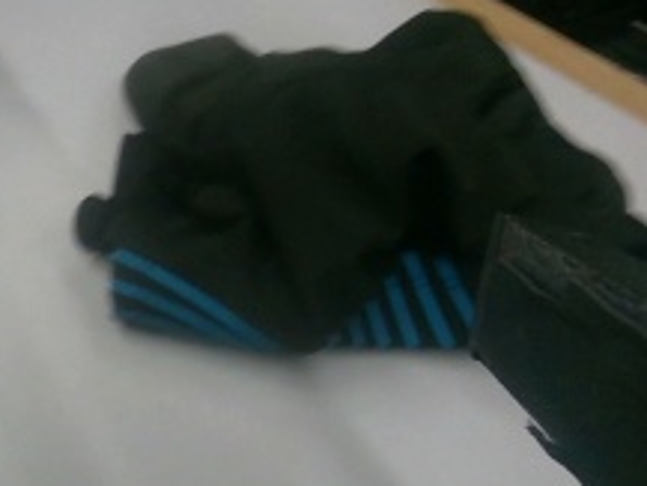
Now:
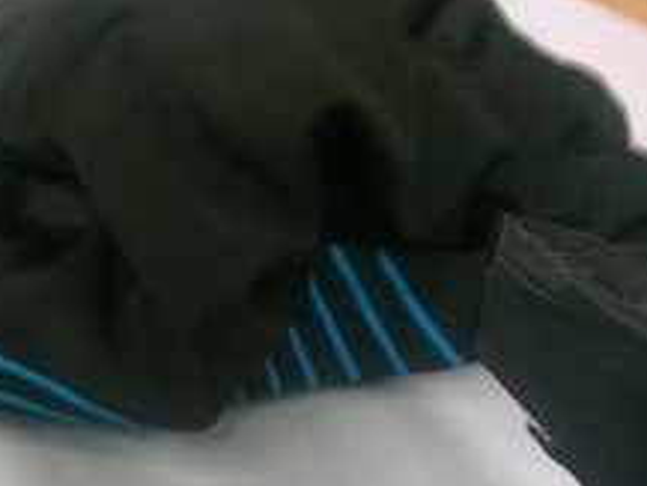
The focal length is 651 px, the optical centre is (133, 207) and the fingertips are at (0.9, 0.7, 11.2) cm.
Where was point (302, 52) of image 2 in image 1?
[401, 115]
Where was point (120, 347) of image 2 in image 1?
[266, 290]
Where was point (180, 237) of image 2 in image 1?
[315, 221]
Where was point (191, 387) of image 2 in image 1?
[315, 317]
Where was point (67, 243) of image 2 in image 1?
[227, 222]
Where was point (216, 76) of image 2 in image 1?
[341, 122]
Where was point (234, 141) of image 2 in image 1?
[356, 166]
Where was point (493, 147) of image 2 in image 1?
[525, 192]
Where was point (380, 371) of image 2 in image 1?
[431, 343]
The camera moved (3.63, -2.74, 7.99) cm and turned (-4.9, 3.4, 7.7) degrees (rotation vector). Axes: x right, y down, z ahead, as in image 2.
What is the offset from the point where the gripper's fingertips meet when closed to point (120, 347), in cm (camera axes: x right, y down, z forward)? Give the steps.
Same point in image 1: (266, 290)
Lens distortion: small
Without the rotation = (266, 290) rotated by (4.9, -3.4, -7.7) degrees = (232, 218)
Shift in y = 218 − 347 = -129 px
Pixels from centre = 218 − 207 = 11 px
Depth = (focal length × move down − pixels from centre × move ahead) / shift = (651 × (-2.74) − 11 × 7.99) / (-129) = (-1783.74 − 87.89) / (-129) = -1871.63 / (-129) = 14.5 cm
Right of the camera = (x − centre x) × depth / focal length = (120 − 133) × 14.5 / 651 = -0.3 cm
Down from the camera = (y − centre y) × depth / focal length = (347 − 207) × 14.5 / 651 = 3.1 cm
Offset = (right, down, depth) − fingertips = (-0.3, 3.1, 14.5) − (0.9, 0.7, 11.2) = (-1.2, 2.4, 3.3) cm
Between the fingers? no
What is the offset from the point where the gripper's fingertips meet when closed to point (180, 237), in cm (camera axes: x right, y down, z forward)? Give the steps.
Same point in image 1: (315, 221)
Lens distortion: small
Without the rotation = (315, 221) rotated by (4.9, -3.4, -7.7) degrees = (271, 144)
Shift in y = 144 − 237 = -93 px
Pixels from centre = 144 − 207 = -63 px
Depth = (focal length × move down − pixels from centre × move ahead) / shift = (651 × (-2.74) − (-63) × 7.99) / (-93) = (-1783.74 − (-503.37)) / (-93) = -1280.37 / (-93) = 13.8 cm
Right of the camera = (x − centre x) × depth / focal length = (180 − 133) × 13.8 / 651 = 1.0 cm
Down from the camera = (y − centre y) × depth / focal length = (237 − 207) × 13.8 / 651 = 0.6 cm
Offset = (right, down, depth) − fingertips = (1.0, 0.6, 13.8) − (0.9, 0.7, 11.2) = (0.1, -0.1, 2.6) cm
Between the fingers? no
